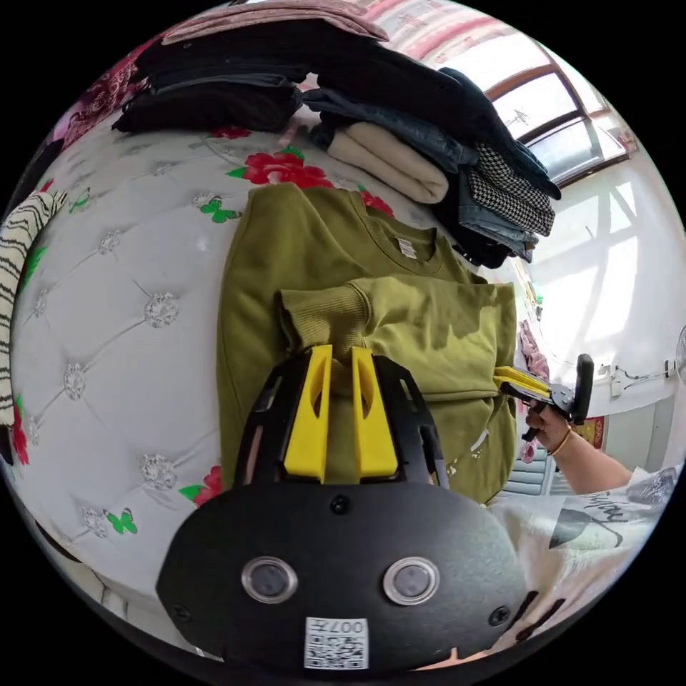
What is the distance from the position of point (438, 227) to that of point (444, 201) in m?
0.064

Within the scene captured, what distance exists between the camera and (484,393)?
0.727 feet

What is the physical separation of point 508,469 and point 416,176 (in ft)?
1.994

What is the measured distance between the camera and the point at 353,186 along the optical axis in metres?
0.265

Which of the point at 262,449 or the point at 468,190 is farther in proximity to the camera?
the point at 468,190

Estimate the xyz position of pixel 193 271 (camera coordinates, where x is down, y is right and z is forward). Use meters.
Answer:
(-0.065, -0.129, 0.134)

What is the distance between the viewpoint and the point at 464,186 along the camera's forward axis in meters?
0.280

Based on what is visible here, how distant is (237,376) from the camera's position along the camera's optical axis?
0.126 m

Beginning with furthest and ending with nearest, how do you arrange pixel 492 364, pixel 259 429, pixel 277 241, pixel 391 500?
1. pixel 492 364
2. pixel 277 241
3. pixel 259 429
4. pixel 391 500

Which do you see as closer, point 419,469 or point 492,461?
point 419,469

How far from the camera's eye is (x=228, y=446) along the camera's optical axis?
120mm

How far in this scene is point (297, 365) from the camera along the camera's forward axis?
103 millimetres

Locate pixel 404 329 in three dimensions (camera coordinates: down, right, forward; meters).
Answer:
(-0.020, 0.062, 0.203)

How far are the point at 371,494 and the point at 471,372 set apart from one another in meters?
0.243

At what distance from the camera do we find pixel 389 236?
0.831 feet

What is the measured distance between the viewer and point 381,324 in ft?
0.628

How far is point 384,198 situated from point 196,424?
417mm

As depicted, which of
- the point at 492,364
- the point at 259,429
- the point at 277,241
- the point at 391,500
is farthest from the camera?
the point at 492,364

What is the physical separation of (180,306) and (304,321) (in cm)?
10.3

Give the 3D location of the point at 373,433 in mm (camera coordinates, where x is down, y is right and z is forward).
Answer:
(32, 11, 72)

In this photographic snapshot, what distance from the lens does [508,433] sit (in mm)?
308

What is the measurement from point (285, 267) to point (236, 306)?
0.155ft
